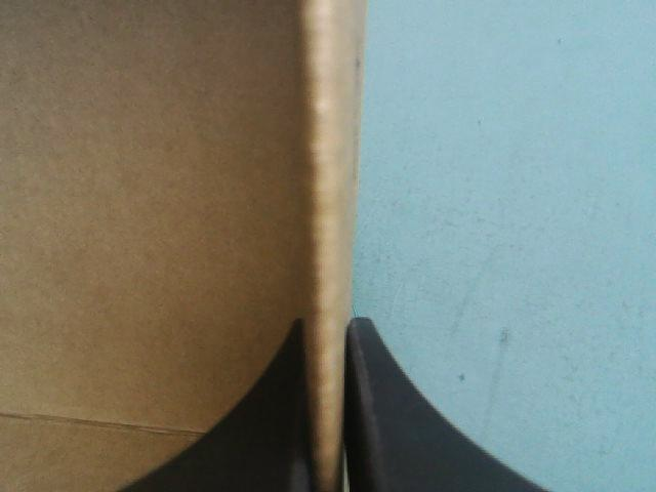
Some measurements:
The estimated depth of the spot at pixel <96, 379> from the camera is 186 millimeters.
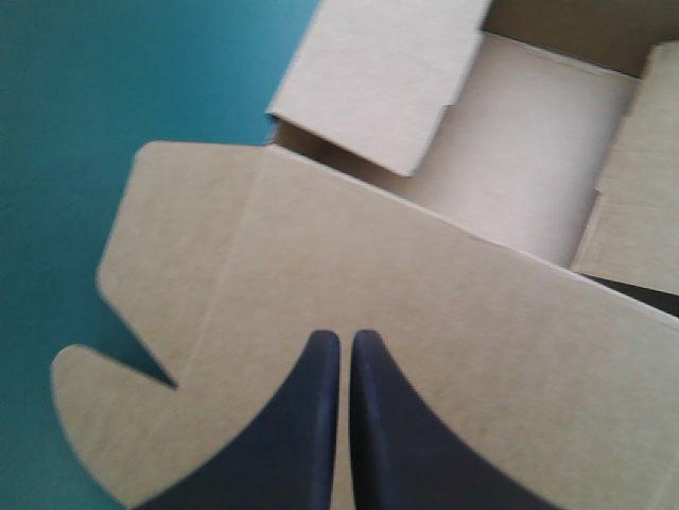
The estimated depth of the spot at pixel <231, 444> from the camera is 74 millimeters.
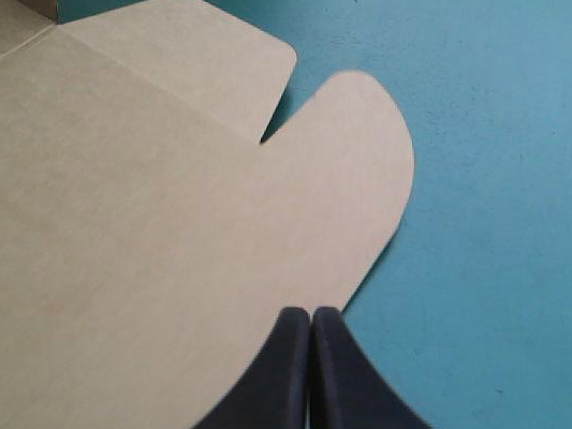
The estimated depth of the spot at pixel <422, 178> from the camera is 353 millimeters.
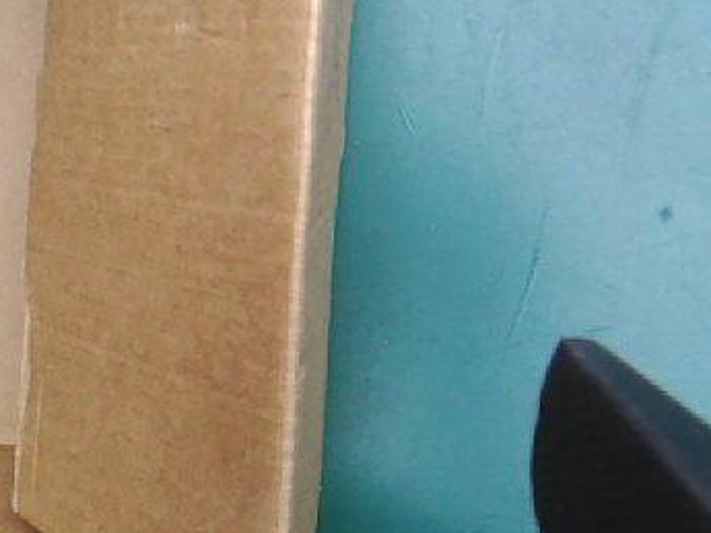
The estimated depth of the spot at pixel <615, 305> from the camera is 302 millimeters.
